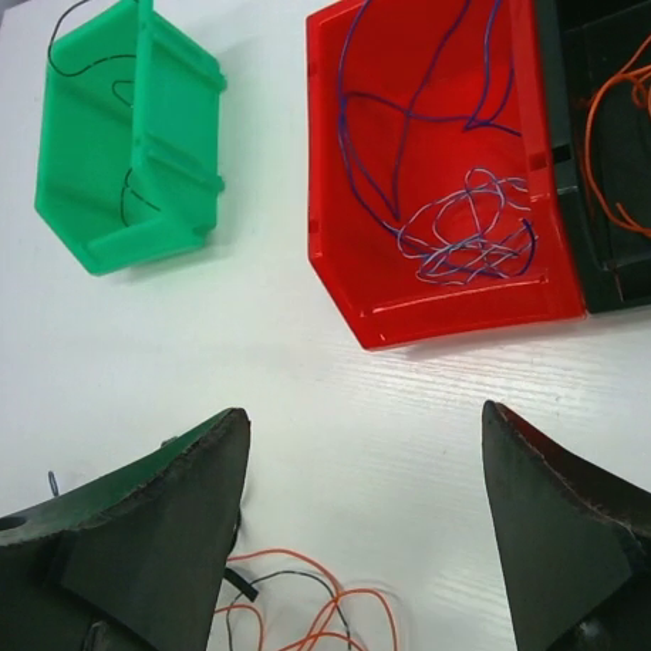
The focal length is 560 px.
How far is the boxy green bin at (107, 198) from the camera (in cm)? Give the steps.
Real size: about 12.9 cm
Edge pixels: (42, 134), (216, 139)
Size in the image = sqrt((216 - 42)^2 + (139 - 134)^2) = 174 px
Depth = focal length * real size / size in the image = 560 * 12.9 / 174 = 41.5 cm
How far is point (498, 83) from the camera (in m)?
0.316
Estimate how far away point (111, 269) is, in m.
0.430
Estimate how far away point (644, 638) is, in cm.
6.0
